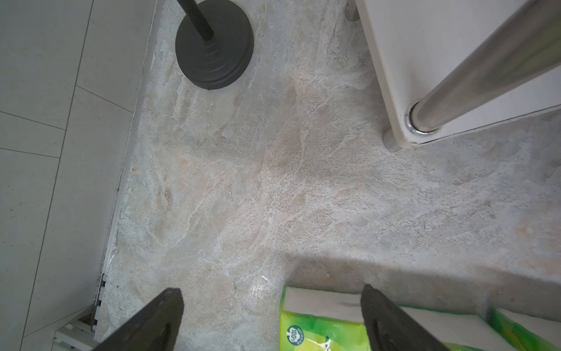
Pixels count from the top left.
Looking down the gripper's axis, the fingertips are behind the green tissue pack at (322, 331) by 3.7 centimeters.
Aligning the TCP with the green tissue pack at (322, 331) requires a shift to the right.
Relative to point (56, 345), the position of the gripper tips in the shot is higher.
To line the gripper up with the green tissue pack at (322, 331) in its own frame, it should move 4.3 centimeters right and 9.9 centimeters down.
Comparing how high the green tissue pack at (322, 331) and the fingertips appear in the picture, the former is lower.
